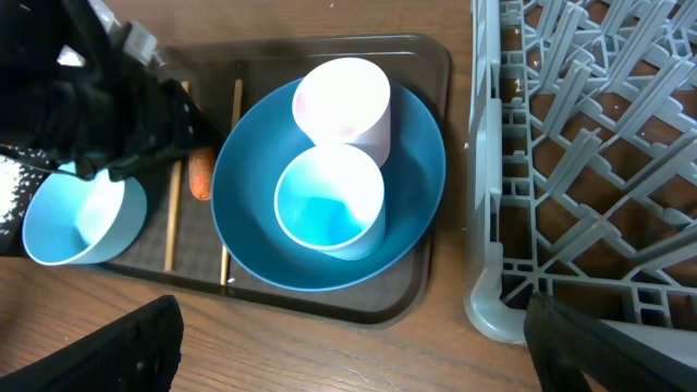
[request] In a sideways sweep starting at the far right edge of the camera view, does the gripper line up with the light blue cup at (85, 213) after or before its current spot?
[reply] After.
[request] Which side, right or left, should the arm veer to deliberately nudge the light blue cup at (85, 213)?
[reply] Left.
